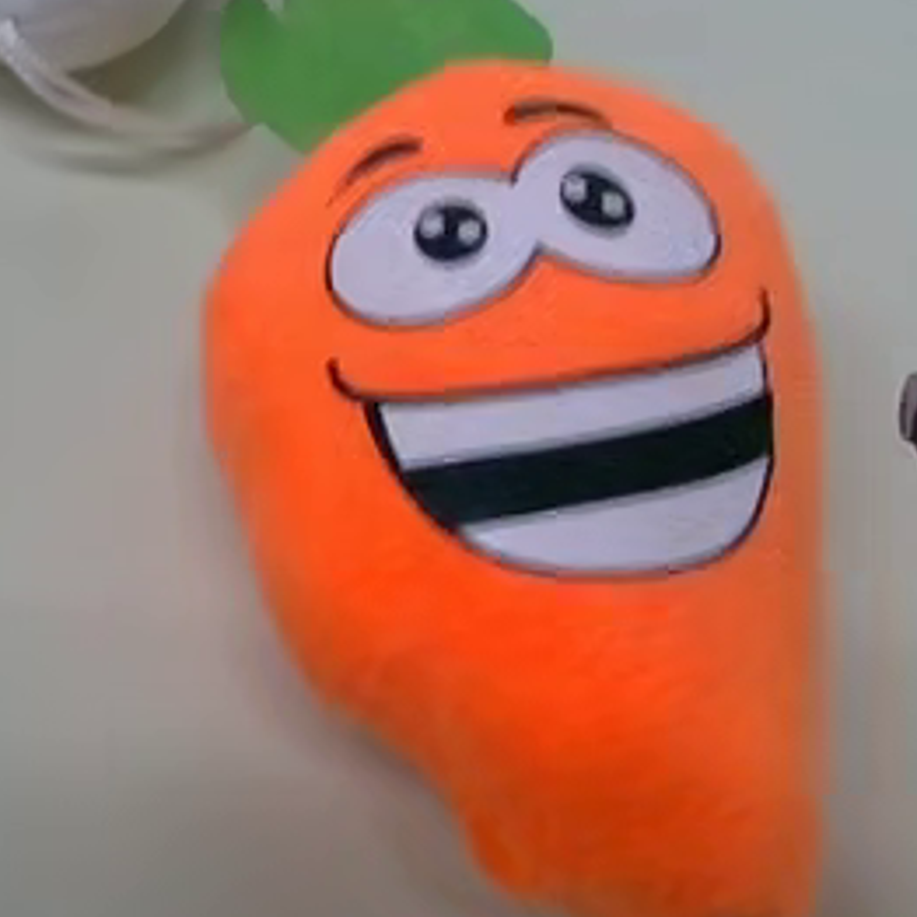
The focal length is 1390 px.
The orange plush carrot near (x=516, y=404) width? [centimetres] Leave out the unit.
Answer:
6.5
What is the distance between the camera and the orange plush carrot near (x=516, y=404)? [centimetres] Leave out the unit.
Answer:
13.9
